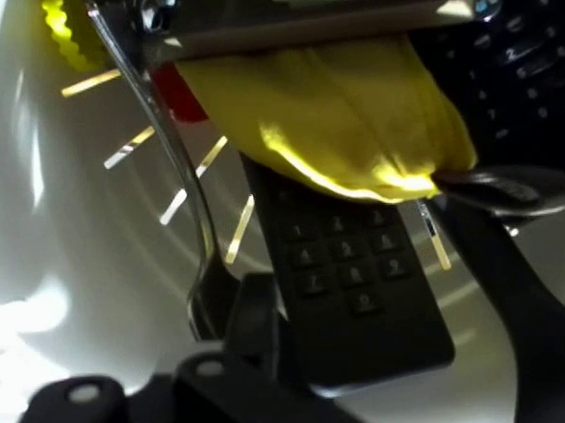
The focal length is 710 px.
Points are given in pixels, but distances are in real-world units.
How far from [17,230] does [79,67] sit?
0.072 m

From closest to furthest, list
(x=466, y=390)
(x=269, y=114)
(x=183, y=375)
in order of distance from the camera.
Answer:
(x=183, y=375)
(x=466, y=390)
(x=269, y=114)

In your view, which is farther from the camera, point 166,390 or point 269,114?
point 269,114

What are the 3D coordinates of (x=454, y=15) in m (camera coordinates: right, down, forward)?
(0.053, -0.060, 0.213)

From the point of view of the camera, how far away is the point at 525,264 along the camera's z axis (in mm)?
222

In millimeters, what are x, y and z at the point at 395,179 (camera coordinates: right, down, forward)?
(32, -9, 195)

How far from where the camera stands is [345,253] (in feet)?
0.708

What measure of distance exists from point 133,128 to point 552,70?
0.507 ft

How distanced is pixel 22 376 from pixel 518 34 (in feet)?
0.969

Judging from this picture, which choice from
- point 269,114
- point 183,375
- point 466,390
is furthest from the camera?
point 269,114

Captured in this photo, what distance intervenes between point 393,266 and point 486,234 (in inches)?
1.46

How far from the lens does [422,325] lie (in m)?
0.206

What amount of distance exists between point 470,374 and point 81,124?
0.156 metres

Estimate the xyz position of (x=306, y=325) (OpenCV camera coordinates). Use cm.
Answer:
(0.7, 3.3, 20.5)

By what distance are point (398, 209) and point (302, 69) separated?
0.181 feet

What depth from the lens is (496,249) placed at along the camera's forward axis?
22.6 cm

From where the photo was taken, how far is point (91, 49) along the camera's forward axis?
0.248 metres

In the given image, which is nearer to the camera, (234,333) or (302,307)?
(234,333)

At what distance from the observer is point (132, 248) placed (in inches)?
9.39

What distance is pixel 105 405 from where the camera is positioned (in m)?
0.106

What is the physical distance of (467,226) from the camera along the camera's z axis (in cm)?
23.1

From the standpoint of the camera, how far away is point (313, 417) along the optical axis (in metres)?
0.094

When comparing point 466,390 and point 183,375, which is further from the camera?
point 466,390
